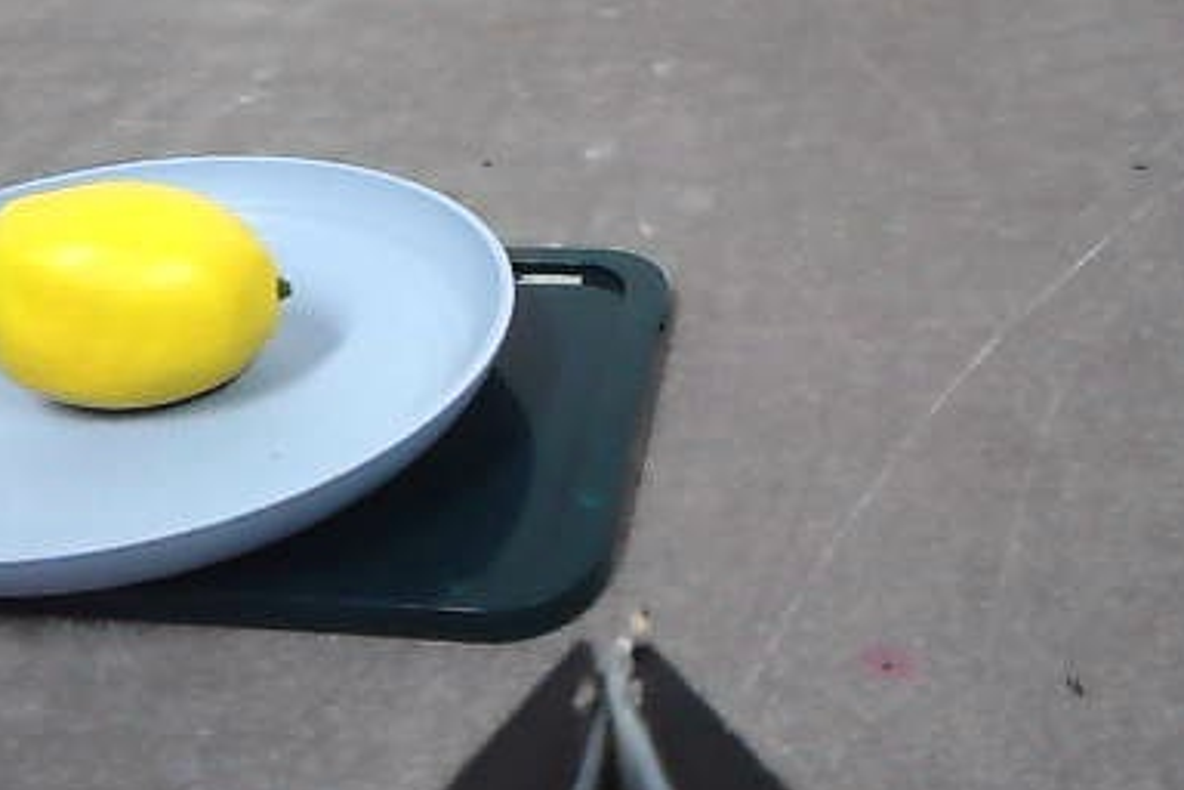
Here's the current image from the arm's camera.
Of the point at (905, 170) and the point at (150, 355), the point at (150, 355) is higher.
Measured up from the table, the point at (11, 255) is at 58 mm.
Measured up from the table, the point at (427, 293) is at 19 mm.
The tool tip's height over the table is 117 mm.
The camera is 212 mm above the table.
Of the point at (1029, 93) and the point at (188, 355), the point at (1029, 93) is lower.
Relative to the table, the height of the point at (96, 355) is 35 mm.
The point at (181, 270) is 51 mm above the table.
